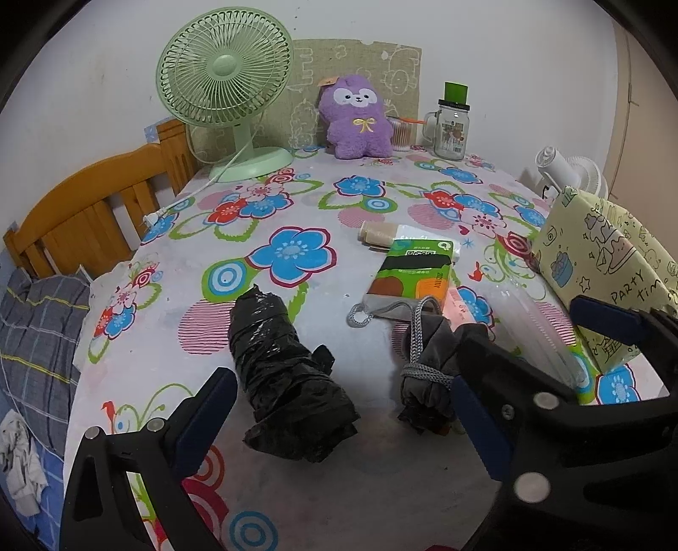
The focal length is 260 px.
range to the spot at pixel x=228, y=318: 7.4 inches
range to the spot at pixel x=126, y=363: 6.0 inches
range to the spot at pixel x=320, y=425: 4.0 inches
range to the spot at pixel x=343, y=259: 9.3 inches
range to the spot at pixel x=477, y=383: 3.2 inches
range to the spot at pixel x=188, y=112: 10.7 inches
